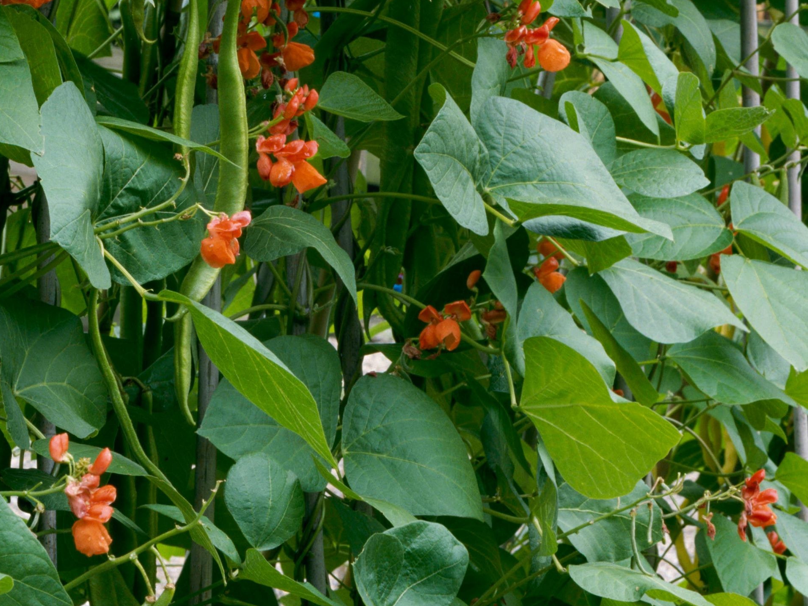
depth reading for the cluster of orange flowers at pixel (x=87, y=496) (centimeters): 81.6
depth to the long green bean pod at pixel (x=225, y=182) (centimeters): 91.9
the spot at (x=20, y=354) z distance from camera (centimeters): 92.5
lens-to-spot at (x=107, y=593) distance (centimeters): 100.6
